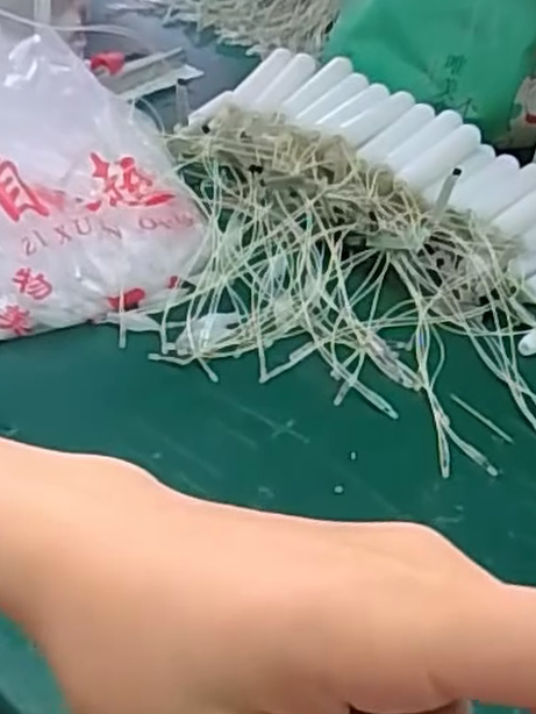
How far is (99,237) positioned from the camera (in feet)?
1.720

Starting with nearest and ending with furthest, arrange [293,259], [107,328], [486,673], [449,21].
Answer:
1. [486,673]
2. [107,328]
3. [293,259]
4. [449,21]

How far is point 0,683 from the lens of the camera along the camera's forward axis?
338 millimetres

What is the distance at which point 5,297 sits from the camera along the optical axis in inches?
19.23

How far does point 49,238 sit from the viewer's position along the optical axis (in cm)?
50.9

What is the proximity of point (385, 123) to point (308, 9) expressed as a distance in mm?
351

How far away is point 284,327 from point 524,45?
0.959 feet

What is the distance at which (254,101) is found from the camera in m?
0.617

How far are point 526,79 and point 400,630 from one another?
22.99 inches

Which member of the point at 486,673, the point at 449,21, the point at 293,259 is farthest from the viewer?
the point at 449,21

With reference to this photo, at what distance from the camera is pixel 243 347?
0.500 m

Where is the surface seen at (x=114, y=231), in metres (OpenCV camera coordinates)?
(-0.093, -0.077, 0.529)

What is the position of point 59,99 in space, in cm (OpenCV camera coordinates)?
(-12.7, -15.9, 53.2)

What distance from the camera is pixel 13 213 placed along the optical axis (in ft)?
1.643

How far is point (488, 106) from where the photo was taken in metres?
0.647

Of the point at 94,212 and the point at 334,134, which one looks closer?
the point at 94,212

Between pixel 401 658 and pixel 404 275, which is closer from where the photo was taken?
pixel 401 658

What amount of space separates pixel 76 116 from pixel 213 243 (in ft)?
0.379

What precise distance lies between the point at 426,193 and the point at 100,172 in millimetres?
214

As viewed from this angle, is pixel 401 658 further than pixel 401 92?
No

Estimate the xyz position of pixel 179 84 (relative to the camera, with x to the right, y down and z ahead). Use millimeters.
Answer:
(-79, -249, 781)

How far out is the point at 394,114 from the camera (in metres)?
0.616

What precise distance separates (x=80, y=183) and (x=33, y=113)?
50mm
